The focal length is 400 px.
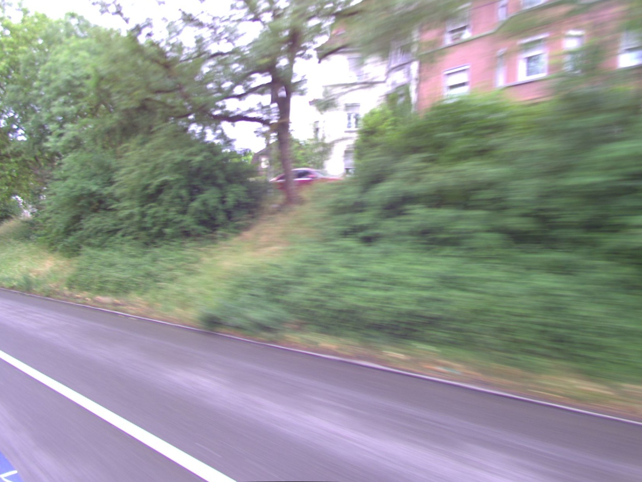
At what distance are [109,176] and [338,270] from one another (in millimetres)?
12323

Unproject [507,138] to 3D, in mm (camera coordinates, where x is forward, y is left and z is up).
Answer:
(7537, -3379, 1810)

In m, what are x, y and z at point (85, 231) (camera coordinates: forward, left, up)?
(16.74, 10.26, 0.40)

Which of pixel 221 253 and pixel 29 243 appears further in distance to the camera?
pixel 29 243

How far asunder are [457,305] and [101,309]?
30.7 ft

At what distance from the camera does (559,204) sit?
5.72 metres

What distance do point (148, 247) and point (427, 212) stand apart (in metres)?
9.74

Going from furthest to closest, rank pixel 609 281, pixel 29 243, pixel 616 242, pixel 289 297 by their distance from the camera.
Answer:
pixel 29 243
pixel 289 297
pixel 616 242
pixel 609 281

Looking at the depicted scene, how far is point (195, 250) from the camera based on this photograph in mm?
11875

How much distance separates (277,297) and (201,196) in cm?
636

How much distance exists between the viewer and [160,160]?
12.2 metres

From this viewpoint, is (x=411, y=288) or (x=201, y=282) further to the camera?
(x=201, y=282)

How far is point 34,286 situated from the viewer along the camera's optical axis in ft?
46.9

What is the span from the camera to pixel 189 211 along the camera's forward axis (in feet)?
38.5

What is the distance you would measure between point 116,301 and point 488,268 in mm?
9301

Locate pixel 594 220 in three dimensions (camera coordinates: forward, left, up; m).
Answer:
(5.49, -3.56, 0.26)

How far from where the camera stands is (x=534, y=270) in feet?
18.8

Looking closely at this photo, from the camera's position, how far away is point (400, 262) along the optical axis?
6.79m

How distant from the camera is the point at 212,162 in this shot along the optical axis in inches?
488

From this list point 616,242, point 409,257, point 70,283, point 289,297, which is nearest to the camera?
point 616,242

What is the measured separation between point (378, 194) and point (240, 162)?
19.7 ft

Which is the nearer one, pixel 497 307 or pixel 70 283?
pixel 497 307

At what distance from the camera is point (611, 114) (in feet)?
16.2
